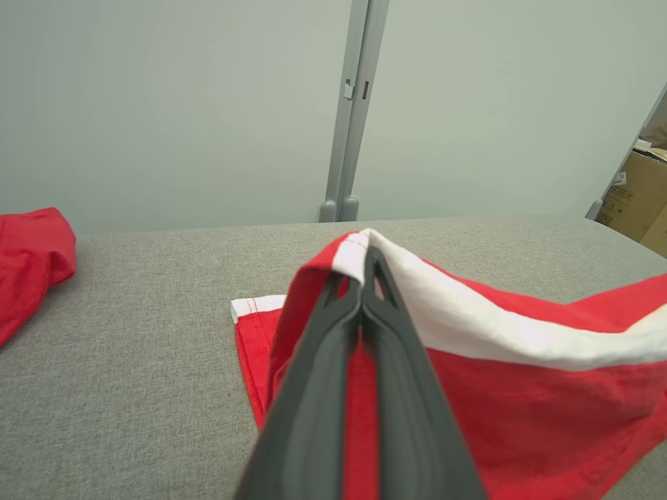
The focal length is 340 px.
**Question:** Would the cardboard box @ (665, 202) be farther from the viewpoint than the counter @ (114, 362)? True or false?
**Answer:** True

